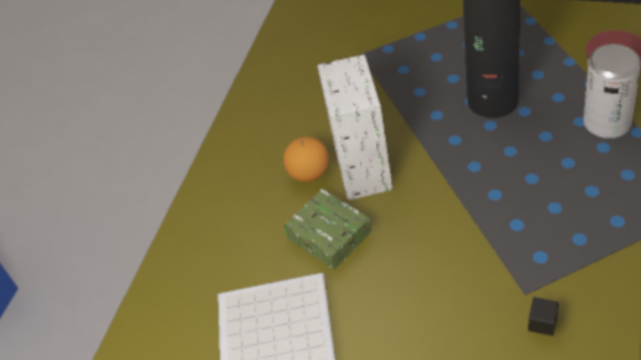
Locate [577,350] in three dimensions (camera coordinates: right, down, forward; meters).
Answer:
(0.291, 0.194, 0.964)

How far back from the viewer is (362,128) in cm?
106.3

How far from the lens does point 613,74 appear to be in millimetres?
1064

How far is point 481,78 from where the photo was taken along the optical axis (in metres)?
1.161

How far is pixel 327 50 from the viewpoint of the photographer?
1.368 metres

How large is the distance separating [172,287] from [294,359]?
0.669 feet

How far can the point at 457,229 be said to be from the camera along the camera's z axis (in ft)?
3.606

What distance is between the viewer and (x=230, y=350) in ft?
3.365

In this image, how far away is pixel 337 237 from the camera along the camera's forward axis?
1.086m

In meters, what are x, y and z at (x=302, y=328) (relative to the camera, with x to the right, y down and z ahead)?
(-0.020, 0.173, 1.025)

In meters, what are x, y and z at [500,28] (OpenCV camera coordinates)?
(0.234, -0.197, 1.087)

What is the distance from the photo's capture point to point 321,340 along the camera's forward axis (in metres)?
1.010

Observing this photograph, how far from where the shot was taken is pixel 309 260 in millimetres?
1106

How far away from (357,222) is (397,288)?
99 millimetres
